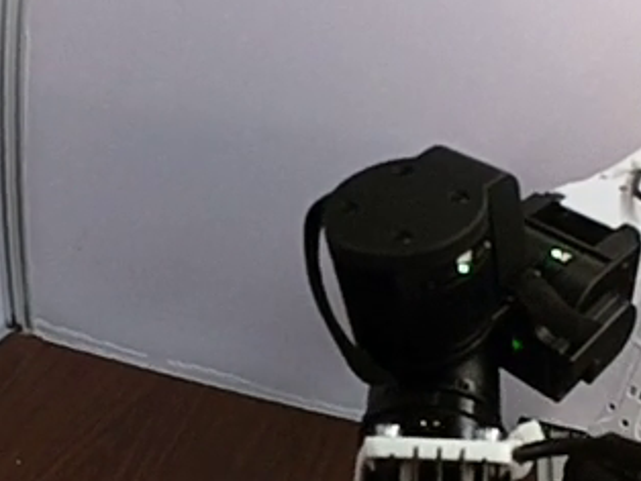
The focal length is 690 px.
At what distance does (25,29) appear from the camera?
0.794 meters

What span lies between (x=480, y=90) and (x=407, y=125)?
0.086 meters

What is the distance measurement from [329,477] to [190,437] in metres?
0.160

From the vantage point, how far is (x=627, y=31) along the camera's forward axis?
0.626 metres

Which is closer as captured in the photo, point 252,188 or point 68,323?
point 252,188

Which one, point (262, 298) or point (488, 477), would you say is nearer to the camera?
point (488, 477)

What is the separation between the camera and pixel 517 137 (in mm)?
691

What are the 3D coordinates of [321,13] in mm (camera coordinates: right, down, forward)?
(-2, -241, 703)

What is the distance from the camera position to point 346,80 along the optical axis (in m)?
0.719

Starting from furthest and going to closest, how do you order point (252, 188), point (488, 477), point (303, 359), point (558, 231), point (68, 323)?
point (68, 323) > point (303, 359) > point (252, 188) > point (558, 231) > point (488, 477)

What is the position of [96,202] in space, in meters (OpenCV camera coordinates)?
(-0.284, -0.051, 0.846)

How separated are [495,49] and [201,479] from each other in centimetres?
52.9

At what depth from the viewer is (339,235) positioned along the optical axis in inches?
8.93

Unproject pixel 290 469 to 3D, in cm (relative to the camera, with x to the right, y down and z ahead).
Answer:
(-3.3, 23.9, 69.2)

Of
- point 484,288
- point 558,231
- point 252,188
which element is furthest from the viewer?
point 252,188

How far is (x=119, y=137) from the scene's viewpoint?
80.9 centimetres

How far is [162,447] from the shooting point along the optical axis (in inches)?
27.64

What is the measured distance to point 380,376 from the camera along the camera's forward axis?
0.826ft

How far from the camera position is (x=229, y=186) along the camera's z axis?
79.2 cm

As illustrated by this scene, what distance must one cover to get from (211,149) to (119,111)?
0.128 meters

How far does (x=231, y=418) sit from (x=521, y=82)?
1.596 feet

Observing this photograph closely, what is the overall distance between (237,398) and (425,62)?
0.439 meters

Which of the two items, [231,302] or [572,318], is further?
[231,302]
